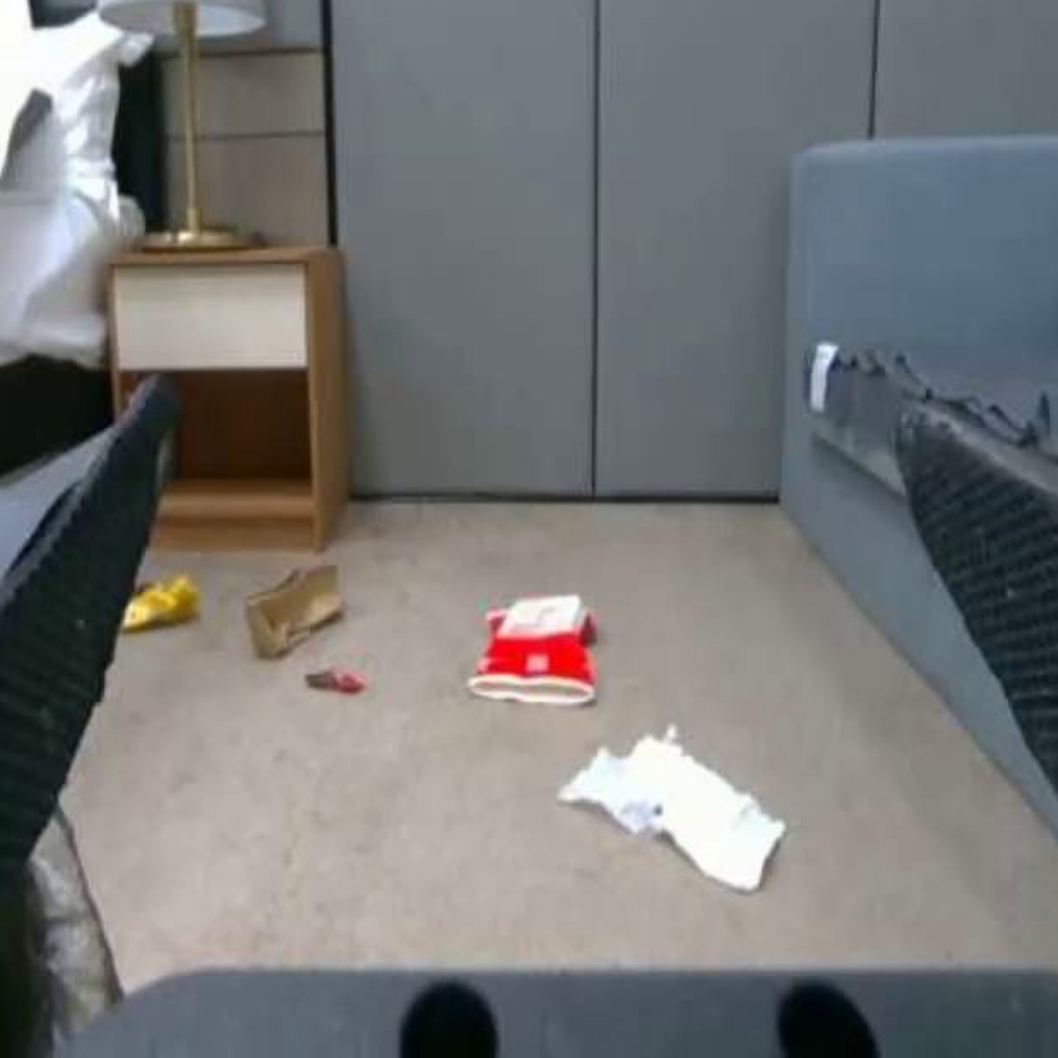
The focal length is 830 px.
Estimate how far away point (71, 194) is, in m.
1.455
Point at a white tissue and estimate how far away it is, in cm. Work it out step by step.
Location: (659, 790)
Edge pixels: (597, 754), (775, 846)
Span in pixels = √((775 - 597)² + (846 - 754)²) = 200 px
True span ≈ 20.3 cm
Depth = focal length · true span / span in pixels = 830 · 20.3 / 200 = 84.2 cm
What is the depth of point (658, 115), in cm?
167.6
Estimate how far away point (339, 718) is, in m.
1.029
